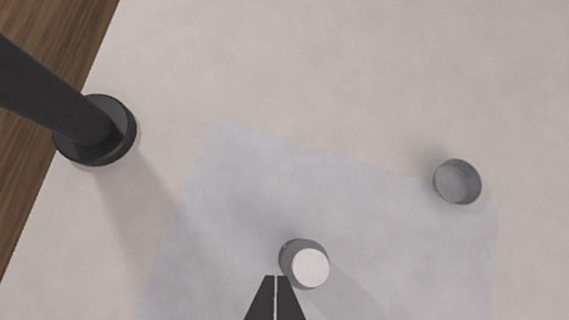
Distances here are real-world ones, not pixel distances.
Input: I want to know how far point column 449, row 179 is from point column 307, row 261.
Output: 248 mm
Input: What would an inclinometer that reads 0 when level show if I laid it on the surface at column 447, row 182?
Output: 0 deg
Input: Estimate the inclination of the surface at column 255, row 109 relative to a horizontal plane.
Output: 0 deg
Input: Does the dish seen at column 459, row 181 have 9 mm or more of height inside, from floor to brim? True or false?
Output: True
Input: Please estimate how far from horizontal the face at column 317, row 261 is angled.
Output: 0 deg
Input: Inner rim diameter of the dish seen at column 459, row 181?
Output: 58 mm
